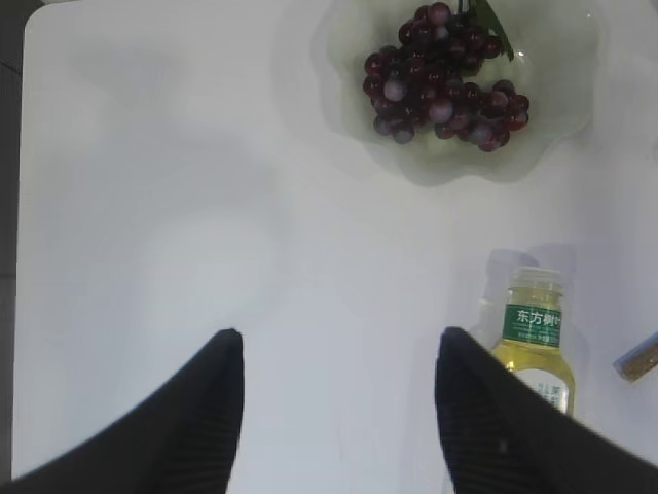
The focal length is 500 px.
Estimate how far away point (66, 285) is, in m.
0.462
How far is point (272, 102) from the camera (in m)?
0.477
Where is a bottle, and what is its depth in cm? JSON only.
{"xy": [528, 352], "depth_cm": 37.4}
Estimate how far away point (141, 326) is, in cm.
45.0
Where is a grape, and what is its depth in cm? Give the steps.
Pixel: (442, 108)
Opposite edges: (441, 98), (441, 124)
Apparent size = 124 − 98 = 26 px
Real size ≈ 1.9 cm
Depth = focal length × real size ÷ apparent size = 500 × 1.9 ÷ 26 = 36.5 cm
